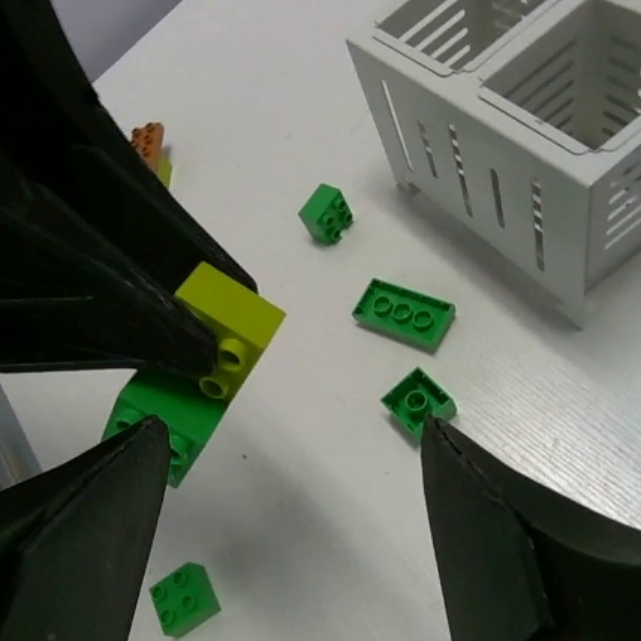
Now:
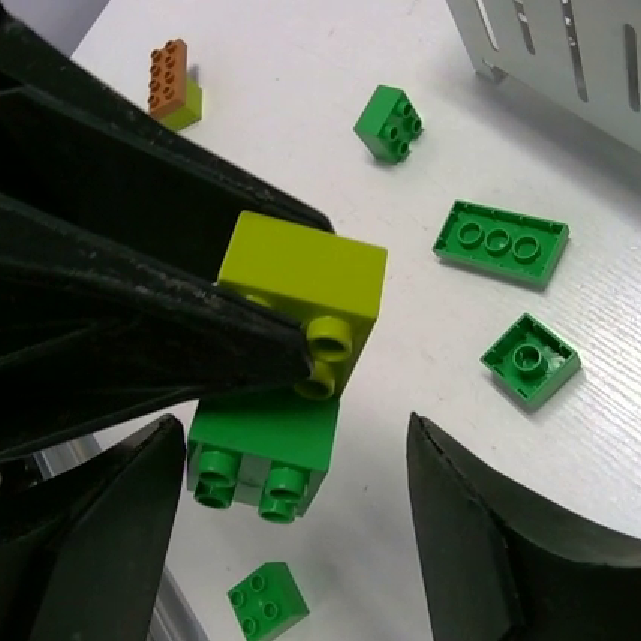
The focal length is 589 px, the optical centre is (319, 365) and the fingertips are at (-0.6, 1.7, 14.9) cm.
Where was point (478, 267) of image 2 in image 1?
[385, 331]
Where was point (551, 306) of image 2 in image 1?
[439, 365]
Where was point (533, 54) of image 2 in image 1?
[436, 177]
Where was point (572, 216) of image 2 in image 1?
[460, 300]
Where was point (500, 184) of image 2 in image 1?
[408, 271]
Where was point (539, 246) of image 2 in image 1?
[433, 319]
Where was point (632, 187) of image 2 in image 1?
[503, 283]
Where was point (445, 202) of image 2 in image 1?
[365, 279]
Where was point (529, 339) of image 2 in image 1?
[419, 387]
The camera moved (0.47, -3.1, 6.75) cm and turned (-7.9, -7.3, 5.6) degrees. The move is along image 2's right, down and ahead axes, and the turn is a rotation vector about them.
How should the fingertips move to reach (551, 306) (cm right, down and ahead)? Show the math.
In image 1: (439, 365)
Lens distortion: small
Without the rotation = (439, 365) rotated by (7.9, 7.3, -5.6) degrees = (517, 266)
Disparity in y = 266 − 306 = -40 px
Pixels from centre = 266 − 365 = -99 px
Depth = (focal length × move down − pixels from centre × move ahead) / disparity = (589 × (-3.1) − (-99) × 6.75) / (-40) = (-1825.9 − (-668.25)) / (-40) = -1157.65 / (-40) = 28.9 cm
Right of the camera = (x − centre x) × depth / focal length = (551 − 319) × 28.9 / 589 = 11.4 cm
Down from the camera = (y − centre y) × depth / focal length = (306 − 365) × 28.9 / 589 = -2.9 cm
From the fingertips = (right, down, depth) − fingertips = (11.4, -2.9, 28.9) − (-0.6, 1.7, 14.9) = (12.0, -4.6, 14.0) cm
Between the fingers? no
